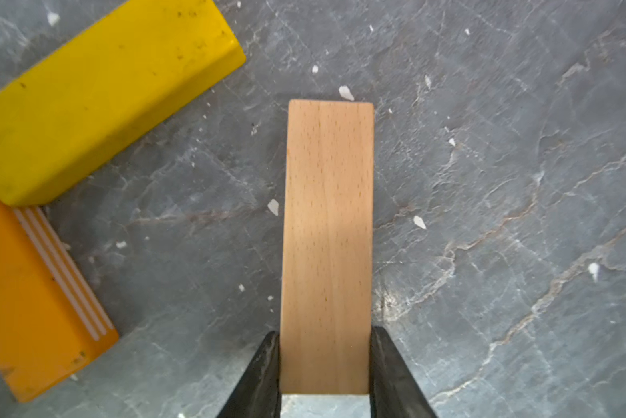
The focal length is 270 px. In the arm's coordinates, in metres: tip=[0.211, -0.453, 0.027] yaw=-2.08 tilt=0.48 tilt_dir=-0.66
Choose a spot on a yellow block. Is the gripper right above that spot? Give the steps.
Yellow block: at (162, 49)
Where the gripper would land: (325, 349)
Gap right in the image: about -0.052 m
Gap up in the image: about 0.096 m
Image right, in the arm's axes = (cos(yaw), sin(yaw)) = (cos(-2.08), sin(-2.08)) = (-0.487, -0.873)
Image up, in the arm's axes = (-sin(yaw), cos(yaw)) = (0.873, -0.487)
Move = gap right * image right + gap up * image up = -0.052 * (-0.487, -0.873) + 0.096 * (0.873, -0.487) = (0.109, -0.001) m
New position = tip + move = (0.211, -0.453) + (0.109, -0.001) = (0.320, -0.454) m
Distance to move = sqrt(0.109^2 + (-0.001)^2) = 0.109 m
Lined up (within 0.02 m)? 0.109 >= 0.02, so no
